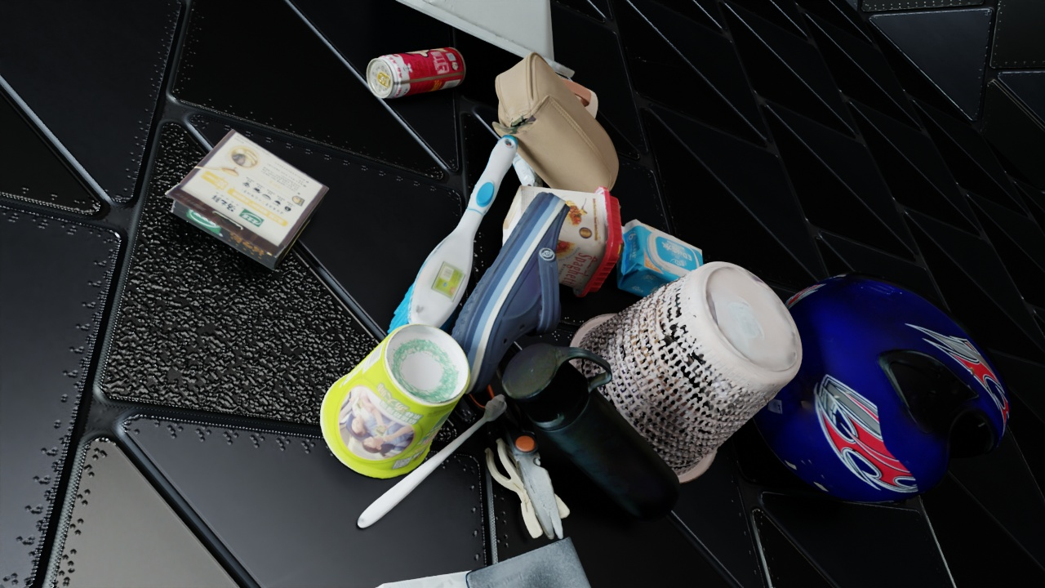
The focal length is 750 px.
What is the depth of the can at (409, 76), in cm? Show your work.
Edge pixels: (365, 79), (465, 67)
Real size across the view ≈ 13.3 cm
Size in pixels = √((465 − 365)² + (79 − 67)²) = 101 px
Depth = focal length × real size / size in pixels = 750 × 13.3 / 101 = 98.8 cm
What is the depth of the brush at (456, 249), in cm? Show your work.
Edge pixels: (505, 136), (389, 333)
Real size across the view ≈ 25.1 cm
Size in pixels = √((505 − 389)² + (333 − 136)²) = 229 px
Depth = focal length × real size / size in pixels = 750 × 25.1 / 229 = 82.2 cm
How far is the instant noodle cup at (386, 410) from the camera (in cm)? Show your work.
Edge pixels: (336, 457), (461, 347)
Real size across the view ≈ 14.9 cm
Size in pixels = √((461 − 336)² + (457 − 347)²) = 167 px
Depth = focal length × real size / size in pixels = 750 × 14.9 / 167 = 66.9 cm
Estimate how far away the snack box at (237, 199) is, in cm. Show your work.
Edge pixels: (194, 166), (300, 232)
Real size across the view ≈ 12.4 cm
Size in pixels = √((300 − 194)² + (232 − 166)²) = 125 px
Depth = focal length × real size / size in pixels = 750 × 12.4 / 125 = 74.4 cm
